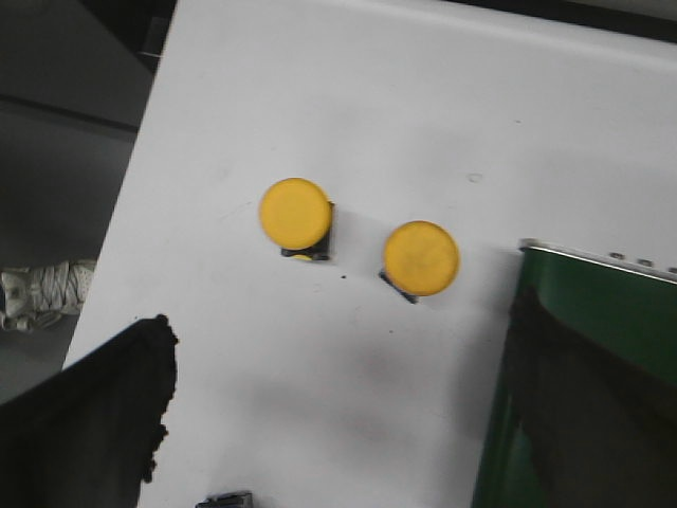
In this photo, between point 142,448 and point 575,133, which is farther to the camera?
point 575,133

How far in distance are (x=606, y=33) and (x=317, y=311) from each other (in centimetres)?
26.5

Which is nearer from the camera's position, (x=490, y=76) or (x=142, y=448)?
(x=142, y=448)

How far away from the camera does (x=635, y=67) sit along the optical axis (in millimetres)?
342

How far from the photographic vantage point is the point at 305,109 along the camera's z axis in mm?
358

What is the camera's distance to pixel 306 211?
0.271m

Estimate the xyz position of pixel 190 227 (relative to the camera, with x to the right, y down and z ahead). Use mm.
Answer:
(-101, -2, 352)

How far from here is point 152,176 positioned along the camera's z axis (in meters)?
0.360

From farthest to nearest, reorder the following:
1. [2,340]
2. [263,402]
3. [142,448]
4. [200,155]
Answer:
[2,340]
[200,155]
[263,402]
[142,448]

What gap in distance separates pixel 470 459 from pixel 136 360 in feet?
0.868

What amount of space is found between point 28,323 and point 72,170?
0.341 metres

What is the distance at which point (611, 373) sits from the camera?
3.36 inches

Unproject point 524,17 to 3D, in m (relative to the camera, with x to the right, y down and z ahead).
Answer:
(0.125, -0.144, 0.354)

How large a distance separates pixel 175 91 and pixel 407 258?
0.216 meters

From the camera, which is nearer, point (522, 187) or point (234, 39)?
point (522, 187)

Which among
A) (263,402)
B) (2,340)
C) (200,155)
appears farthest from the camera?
(2,340)

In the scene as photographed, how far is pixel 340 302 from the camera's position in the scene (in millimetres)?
335

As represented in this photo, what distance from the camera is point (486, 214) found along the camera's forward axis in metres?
0.335

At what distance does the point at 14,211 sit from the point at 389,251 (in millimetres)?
1175

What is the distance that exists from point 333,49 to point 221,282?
17.8 centimetres

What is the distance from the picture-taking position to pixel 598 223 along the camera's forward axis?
327mm

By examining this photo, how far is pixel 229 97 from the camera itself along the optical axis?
364 mm

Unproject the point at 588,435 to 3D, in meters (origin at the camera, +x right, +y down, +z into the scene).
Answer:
(0.042, 0.034, 0.087)
